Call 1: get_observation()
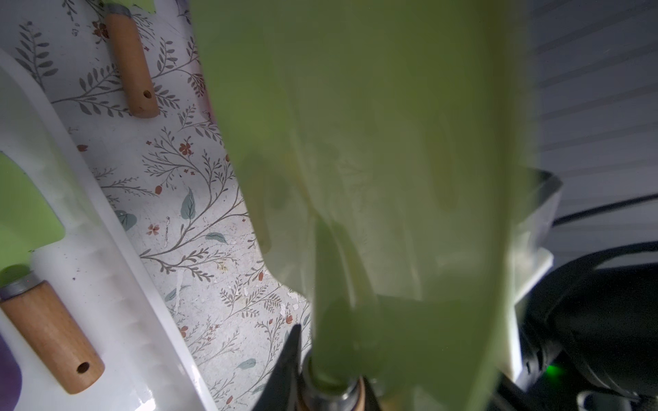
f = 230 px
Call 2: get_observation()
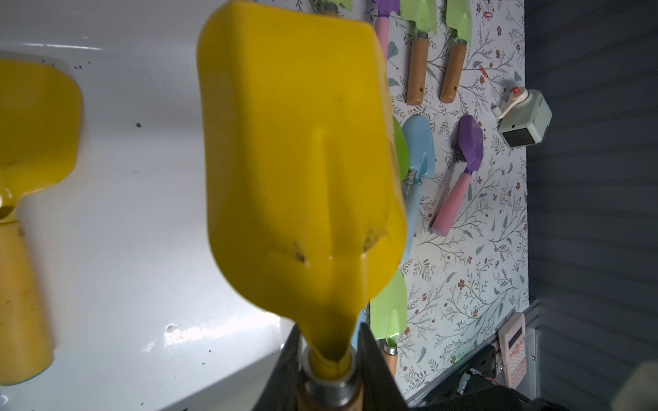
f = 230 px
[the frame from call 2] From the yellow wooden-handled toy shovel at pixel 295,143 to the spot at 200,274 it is 8 inches.
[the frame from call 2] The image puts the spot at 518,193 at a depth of 20 inches.
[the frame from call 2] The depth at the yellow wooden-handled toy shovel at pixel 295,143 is 2 inches.
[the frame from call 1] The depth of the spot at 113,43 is 8 inches.
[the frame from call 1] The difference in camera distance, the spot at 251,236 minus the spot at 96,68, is 4 inches.
